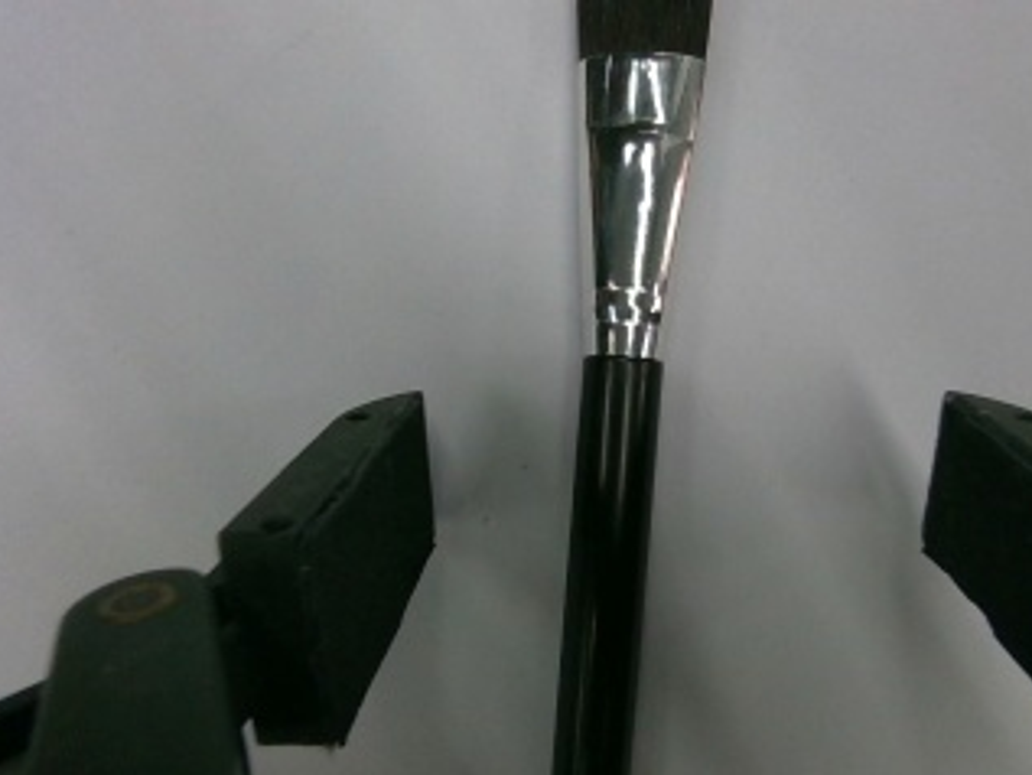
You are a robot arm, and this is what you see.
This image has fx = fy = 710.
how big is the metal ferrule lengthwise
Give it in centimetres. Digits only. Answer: 4.4
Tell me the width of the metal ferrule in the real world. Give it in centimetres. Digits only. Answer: 1.4
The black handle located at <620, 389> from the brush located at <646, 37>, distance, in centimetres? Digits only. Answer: 5.2
